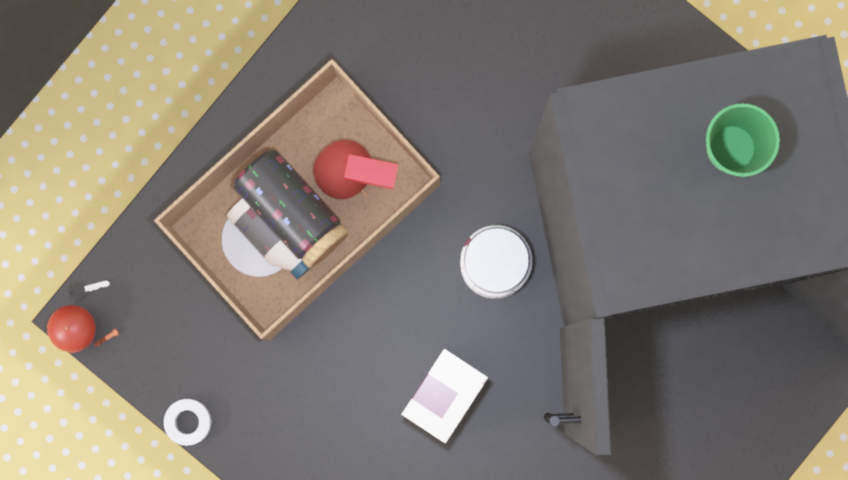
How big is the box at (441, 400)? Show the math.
True size ≈ 9.4 cm
Edge pixels: (423, 428), (466, 363)
Size in the image = √((466 − 423)² + (428 − 363)²) = 78 px
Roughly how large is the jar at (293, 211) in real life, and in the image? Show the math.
True size ≈ 15.0 cm
Edge pixels: (250, 163), (330, 252)
Size in the image = √((330 − 250)² + (252 − 163)²) = 120 px
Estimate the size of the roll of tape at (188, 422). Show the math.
True size ≈ 5.9 cm
Edge pixels: (164, 422), (210, 422)
Size in the image = 210 − 164 = 46 px
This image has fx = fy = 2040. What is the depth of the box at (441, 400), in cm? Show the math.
Distance = focal length × true size ÷ size in the image = 2040 × 9.4 ÷ 78 = 245.8 cm
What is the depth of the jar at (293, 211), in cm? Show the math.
Distance = focal length × true size ÷ size in the image = 2040 × 15.0 ÷ 120 = 255.0 cm
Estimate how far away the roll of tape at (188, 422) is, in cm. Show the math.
Distance = focal length × true size ÷ size in the image = 2040 × 5.9 ÷ 46 = 261.7 cm
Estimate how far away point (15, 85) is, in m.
3.166
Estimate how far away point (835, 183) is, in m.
2.049
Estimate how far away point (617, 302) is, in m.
2.045
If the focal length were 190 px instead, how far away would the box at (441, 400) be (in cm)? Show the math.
Distance = focal length × true size ÷ size in the image = 190 × 9.4 ÷ 78 = 22.9 cm
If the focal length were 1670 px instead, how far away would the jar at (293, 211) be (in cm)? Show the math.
Distance = focal length × true size ÷ size in the image = 1670 × 15.0 ÷ 120 = 208.8 cm
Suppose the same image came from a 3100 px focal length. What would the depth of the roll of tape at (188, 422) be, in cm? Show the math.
Distance = focal length × true size ÷ size in the image = 3100 × 5.9 ÷ 46 = 397.6 cm
